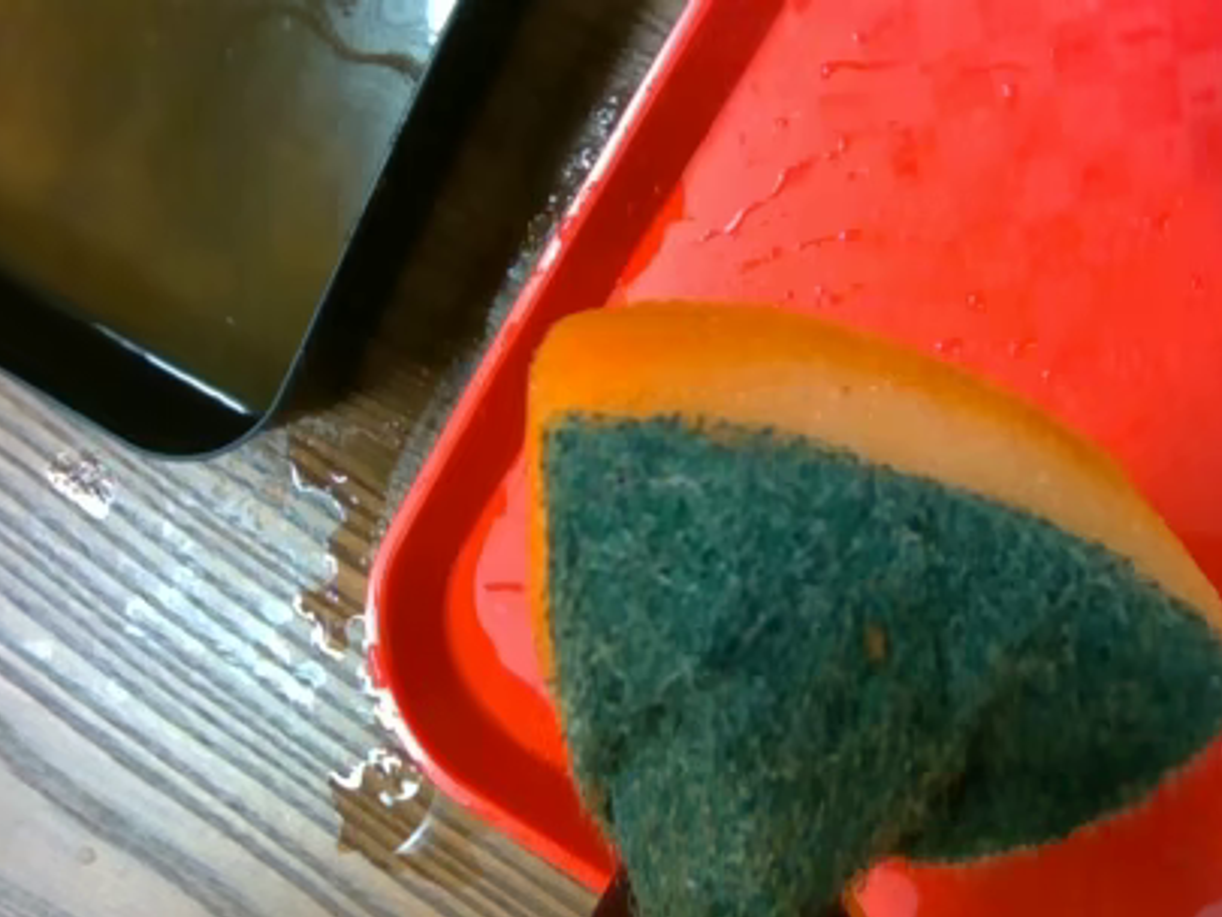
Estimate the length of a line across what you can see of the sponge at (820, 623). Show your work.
Real size ≈ 5.6 cm
Edges: (606, 311), (981, 858)
Size in pixels = √((981 − 606)² + (858 − 311)²) = 663 px
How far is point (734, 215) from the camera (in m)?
0.215
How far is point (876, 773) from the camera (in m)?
0.070
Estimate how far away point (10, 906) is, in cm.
26.4
